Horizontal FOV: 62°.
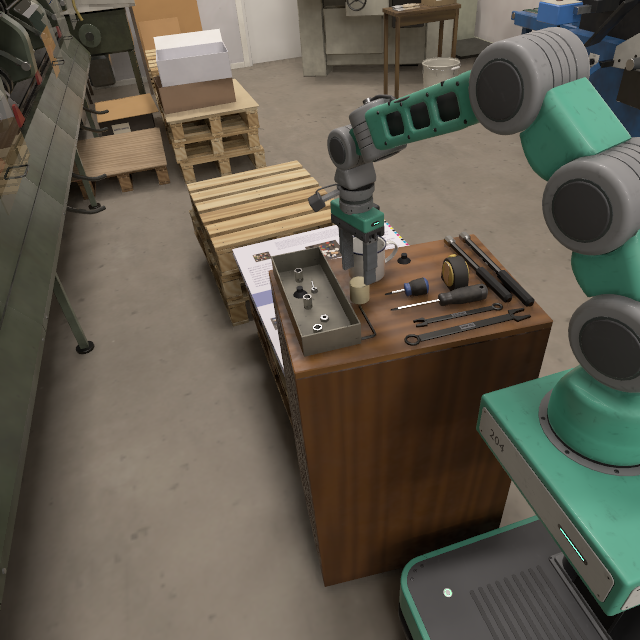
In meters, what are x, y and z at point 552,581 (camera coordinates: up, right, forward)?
(-0.606, 0.539, 1.230)

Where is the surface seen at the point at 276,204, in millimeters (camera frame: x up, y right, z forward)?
(533, -201, 2450)

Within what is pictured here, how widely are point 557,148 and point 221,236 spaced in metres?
1.825

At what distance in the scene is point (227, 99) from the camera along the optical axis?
3707 mm

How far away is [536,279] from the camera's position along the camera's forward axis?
8.465 ft

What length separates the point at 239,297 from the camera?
2378mm

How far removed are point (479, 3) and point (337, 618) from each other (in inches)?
270.01

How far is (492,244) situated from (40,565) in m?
2.457

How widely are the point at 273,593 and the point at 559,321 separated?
64.27 inches

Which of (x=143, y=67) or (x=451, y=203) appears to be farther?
(x=143, y=67)

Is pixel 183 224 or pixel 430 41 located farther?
pixel 430 41

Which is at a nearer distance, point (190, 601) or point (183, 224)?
point (190, 601)

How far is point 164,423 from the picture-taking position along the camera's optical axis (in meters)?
2.028

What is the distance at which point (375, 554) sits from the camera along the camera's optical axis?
1.452m

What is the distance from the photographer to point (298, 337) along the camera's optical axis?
1025mm

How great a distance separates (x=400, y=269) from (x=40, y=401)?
66.72 inches

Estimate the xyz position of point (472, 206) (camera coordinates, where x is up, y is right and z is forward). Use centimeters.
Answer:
(68.6, 92.1, 320.5)

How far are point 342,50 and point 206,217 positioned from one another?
12.858 ft

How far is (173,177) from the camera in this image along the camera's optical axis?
12.714 ft

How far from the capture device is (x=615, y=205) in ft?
1.709

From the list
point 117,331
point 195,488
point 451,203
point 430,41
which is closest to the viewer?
point 195,488

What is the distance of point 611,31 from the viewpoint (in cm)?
294.5

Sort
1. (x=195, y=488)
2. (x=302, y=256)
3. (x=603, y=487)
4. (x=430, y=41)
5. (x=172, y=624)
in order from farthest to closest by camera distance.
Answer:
(x=430, y=41), (x=195, y=488), (x=172, y=624), (x=302, y=256), (x=603, y=487)
